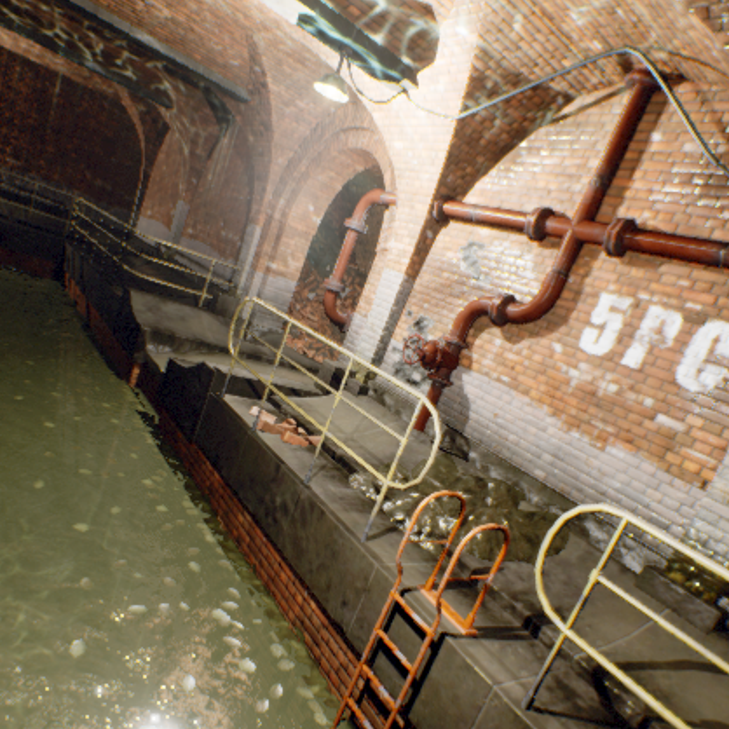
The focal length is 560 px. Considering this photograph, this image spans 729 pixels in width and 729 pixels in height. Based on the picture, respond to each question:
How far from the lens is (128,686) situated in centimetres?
717

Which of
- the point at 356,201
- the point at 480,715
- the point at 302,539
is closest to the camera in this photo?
the point at 480,715

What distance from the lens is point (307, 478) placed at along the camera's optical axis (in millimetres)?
5247

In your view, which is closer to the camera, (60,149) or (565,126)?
(565,126)

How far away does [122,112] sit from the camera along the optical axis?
1848 centimetres

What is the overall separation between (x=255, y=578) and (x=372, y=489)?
152 cm

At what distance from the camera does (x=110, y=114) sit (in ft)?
60.0

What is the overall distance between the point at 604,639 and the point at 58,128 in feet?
65.2

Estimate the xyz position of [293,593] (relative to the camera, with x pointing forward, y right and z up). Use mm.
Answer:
(5025, -672, -2170)

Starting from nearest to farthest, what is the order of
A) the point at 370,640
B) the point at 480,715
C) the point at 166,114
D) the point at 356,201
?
the point at 480,715 → the point at 370,640 → the point at 166,114 → the point at 356,201

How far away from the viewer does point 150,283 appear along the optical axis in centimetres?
1370

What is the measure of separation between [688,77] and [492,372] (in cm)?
331

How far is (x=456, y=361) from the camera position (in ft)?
23.2

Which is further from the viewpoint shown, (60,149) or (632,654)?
(60,149)

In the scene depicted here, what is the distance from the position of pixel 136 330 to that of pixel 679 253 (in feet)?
27.1

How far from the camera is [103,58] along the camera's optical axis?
13283 millimetres

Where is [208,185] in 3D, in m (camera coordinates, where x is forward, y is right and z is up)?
(14.98, -4.12, 4.58)

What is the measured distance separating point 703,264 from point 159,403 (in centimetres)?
769

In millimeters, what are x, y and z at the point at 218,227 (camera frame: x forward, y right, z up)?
(13912, -3599, 3263)

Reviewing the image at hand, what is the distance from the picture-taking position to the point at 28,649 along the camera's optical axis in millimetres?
7791

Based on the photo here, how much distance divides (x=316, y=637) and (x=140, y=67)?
1341 cm

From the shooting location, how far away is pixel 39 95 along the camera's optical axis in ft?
56.1

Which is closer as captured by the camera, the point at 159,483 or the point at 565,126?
the point at 565,126
